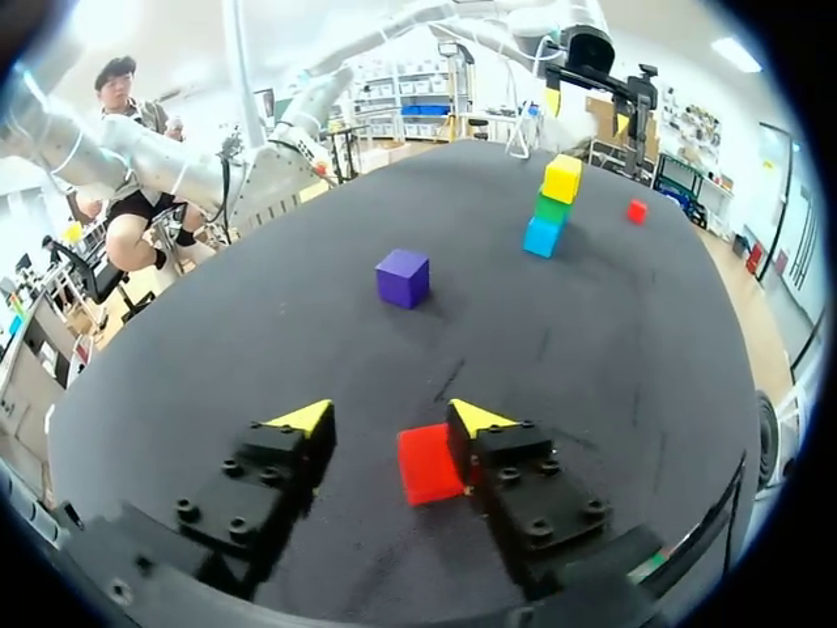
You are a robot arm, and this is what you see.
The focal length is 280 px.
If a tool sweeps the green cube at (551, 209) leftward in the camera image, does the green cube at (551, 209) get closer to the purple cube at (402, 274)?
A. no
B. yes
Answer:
B
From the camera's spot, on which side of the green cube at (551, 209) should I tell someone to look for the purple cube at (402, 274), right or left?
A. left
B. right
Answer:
A
